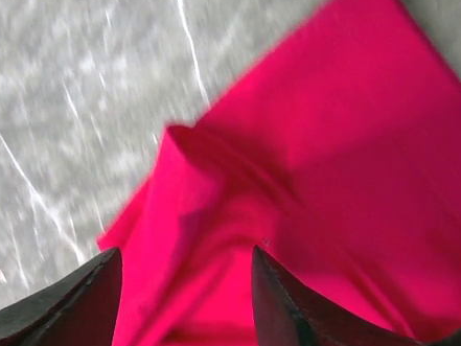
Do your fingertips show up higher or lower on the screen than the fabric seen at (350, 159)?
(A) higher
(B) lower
B

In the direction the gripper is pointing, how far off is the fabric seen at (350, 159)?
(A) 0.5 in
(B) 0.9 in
B

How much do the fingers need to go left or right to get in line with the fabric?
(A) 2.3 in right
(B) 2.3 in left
A

